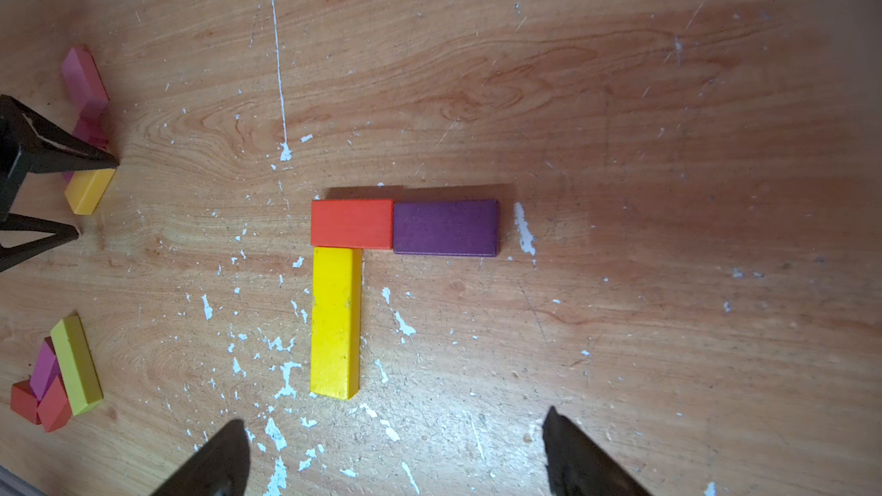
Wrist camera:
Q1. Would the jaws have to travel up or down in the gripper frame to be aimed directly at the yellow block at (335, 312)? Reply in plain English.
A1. To aim directly at the yellow block at (335, 312), the end effector must shift, in its own frame, down.

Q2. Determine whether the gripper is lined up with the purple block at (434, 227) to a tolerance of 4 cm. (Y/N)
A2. Y

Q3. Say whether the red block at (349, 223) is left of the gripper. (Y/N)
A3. Y

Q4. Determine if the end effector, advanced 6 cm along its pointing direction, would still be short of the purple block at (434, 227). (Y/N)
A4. Y

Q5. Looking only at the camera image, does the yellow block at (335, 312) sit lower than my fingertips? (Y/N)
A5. N.

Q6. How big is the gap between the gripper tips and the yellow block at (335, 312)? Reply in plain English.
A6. Measured at the fingertips, my distance to the yellow block at (335, 312) is 12.7 cm.

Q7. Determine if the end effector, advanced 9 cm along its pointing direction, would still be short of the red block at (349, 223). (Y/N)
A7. Y

